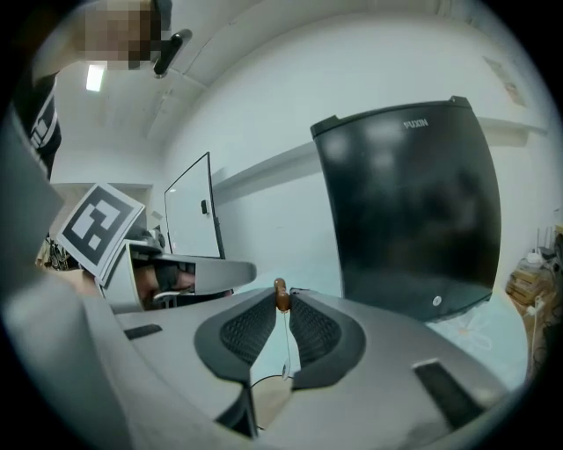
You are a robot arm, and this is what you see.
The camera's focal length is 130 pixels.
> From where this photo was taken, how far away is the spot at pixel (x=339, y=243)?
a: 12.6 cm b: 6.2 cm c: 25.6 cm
c
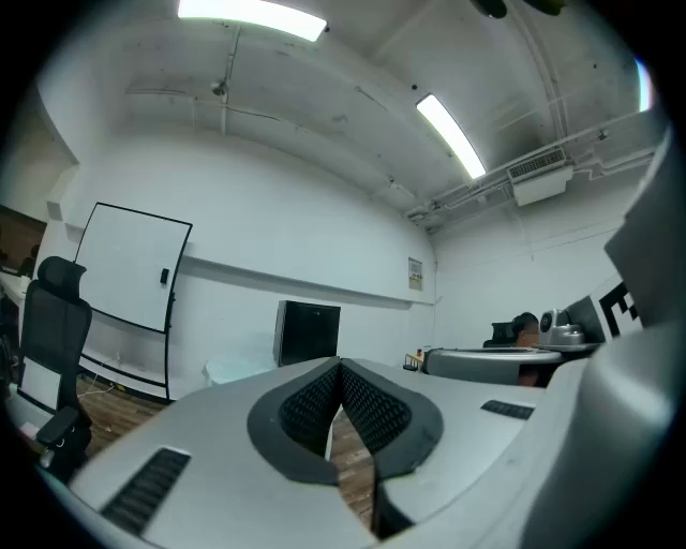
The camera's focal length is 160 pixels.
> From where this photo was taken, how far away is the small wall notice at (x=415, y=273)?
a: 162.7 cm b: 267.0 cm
b
